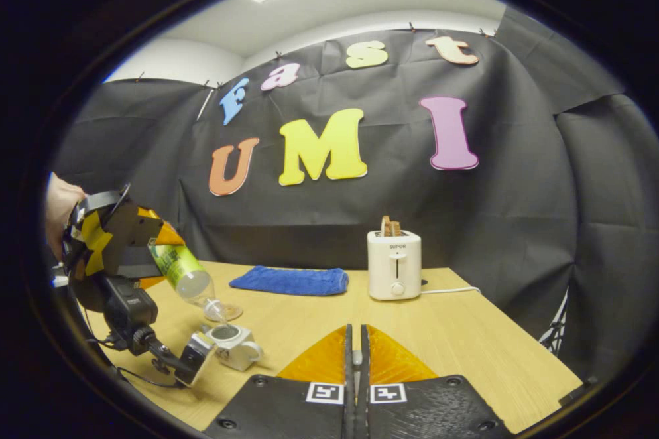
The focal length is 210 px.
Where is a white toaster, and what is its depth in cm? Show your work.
Position in the image: (394, 262)
Endpoints: (368, 265), (421, 264)
Span in pixels = sqrt((421 - 368)^2 + (265 - 264)^2) = 53 px
Physical span ≈ 12.2 cm
Depth = focal length * physical span / span in pixels = 210 * 12.2 / 53 = 48.3 cm
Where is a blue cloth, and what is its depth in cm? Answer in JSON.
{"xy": [286, 282], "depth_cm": 57.4}
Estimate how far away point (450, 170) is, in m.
0.589
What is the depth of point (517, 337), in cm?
23.1
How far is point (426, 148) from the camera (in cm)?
59.8
